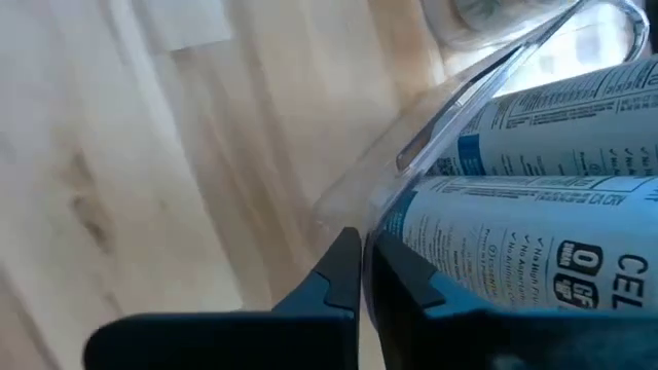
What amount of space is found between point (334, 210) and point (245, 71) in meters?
0.093

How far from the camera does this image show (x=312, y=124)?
7.80 inches

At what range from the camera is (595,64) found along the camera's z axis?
0.281 m

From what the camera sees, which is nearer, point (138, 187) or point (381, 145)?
point (138, 187)

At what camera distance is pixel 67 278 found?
159 mm

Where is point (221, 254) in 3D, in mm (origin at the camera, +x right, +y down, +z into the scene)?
(-63, 38, 183)

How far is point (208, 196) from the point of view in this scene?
0.590 ft

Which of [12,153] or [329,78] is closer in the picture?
[12,153]

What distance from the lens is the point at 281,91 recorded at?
0.191 meters

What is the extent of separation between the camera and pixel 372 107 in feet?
0.693

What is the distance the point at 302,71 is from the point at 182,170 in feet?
0.286

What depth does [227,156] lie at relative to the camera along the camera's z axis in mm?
182

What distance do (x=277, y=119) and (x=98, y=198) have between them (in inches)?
3.88

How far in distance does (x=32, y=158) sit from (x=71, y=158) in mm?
15

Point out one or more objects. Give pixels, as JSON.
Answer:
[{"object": "can", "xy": [494, 226]}]

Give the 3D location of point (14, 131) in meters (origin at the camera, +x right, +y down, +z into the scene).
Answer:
(-0.146, -0.025, 0.150)

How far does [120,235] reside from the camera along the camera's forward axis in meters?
0.166
